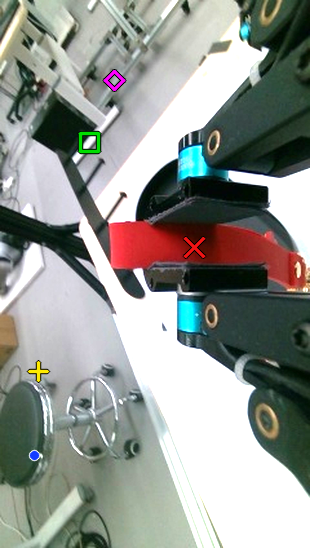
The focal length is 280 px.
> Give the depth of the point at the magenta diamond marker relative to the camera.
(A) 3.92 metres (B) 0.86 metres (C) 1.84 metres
C
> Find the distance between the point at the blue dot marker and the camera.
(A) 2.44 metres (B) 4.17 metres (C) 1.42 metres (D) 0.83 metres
D
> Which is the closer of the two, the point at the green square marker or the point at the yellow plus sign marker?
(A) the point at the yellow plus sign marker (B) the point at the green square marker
A
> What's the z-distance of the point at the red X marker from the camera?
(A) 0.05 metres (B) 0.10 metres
B
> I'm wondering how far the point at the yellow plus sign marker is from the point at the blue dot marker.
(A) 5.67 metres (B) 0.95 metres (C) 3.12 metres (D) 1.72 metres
B
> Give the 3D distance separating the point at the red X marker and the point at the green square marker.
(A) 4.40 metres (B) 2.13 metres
B
